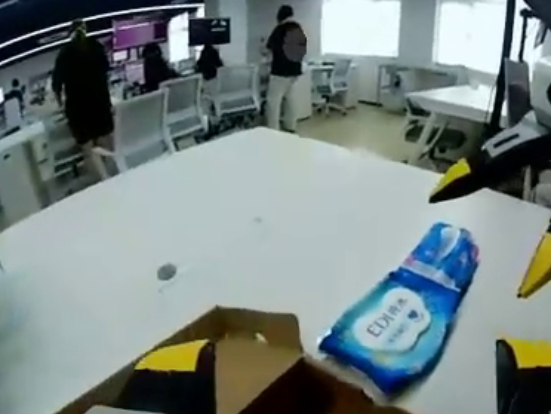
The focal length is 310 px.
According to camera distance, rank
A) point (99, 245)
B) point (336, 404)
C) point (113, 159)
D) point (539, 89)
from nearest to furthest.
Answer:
point (539, 89), point (336, 404), point (99, 245), point (113, 159)

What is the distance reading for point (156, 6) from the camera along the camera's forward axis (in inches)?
222.24

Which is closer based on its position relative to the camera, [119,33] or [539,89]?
[539,89]

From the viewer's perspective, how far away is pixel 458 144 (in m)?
2.214

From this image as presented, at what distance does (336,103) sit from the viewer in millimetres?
4757

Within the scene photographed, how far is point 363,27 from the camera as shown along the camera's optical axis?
4753 mm

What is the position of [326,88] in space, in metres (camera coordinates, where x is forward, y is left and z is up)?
(4.506, -0.717, 1.810)

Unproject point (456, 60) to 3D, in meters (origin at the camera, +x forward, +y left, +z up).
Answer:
(3.879, -2.683, 2.339)

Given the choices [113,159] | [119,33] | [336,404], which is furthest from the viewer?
[119,33]

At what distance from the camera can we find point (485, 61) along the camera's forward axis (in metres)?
3.548

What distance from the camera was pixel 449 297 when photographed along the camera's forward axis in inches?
13.92

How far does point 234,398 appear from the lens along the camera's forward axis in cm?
23.4

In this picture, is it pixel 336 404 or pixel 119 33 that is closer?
pixel 336 404

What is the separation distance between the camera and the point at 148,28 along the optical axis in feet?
9.116

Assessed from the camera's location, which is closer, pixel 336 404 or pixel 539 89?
pixel 539 89

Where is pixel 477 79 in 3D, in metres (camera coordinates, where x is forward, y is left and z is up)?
(3.611, -2.852, 1.927)

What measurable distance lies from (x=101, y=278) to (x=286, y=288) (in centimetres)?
35.2

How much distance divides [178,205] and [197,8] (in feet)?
23.694

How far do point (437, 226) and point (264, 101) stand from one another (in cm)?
372.0

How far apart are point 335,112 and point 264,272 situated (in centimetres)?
465.4

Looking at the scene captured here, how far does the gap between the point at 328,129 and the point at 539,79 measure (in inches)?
154.94

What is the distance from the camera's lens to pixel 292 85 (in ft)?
12.013

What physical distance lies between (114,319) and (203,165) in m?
0.591
